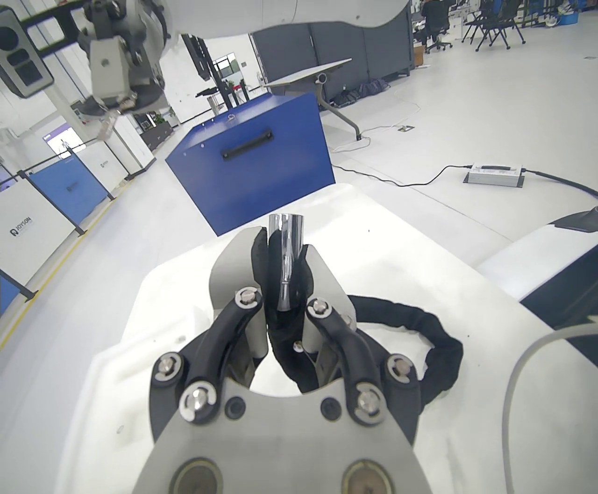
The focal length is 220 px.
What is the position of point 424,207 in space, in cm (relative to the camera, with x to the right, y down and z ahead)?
(84.9, -27.2, 134.8)

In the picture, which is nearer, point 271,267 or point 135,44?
point 271,267

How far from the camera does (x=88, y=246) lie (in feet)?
9.654

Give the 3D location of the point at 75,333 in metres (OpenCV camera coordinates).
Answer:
(-1.582, 0.614, 1.577)

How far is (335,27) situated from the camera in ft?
10.404

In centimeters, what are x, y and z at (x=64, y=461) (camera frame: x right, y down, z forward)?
(-27.7, 26.2, 23.6)

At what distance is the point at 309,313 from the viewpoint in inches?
3.38

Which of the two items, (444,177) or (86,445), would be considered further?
(444,177)

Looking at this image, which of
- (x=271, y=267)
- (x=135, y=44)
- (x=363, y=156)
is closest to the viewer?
(x=271, y=267)

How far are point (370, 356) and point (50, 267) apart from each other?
4.154 m

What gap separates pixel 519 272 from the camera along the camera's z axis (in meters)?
0.508

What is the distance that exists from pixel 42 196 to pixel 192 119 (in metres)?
4.507

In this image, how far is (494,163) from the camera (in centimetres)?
141.8

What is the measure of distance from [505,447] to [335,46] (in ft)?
15.260

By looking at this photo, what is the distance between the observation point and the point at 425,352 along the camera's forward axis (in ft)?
0.795

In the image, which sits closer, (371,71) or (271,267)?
(271,267)

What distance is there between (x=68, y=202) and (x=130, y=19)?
4772 mm

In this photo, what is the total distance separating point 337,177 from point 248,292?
6.856 ft

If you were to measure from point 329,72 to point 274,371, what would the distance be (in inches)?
99.85

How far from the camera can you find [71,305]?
6.276 ft

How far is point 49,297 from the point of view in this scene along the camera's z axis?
2.217 m

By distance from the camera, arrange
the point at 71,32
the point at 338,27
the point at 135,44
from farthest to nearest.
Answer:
the point at 338,27 > the point at 71,32 > the point at 135,44

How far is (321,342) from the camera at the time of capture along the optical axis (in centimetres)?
8.3
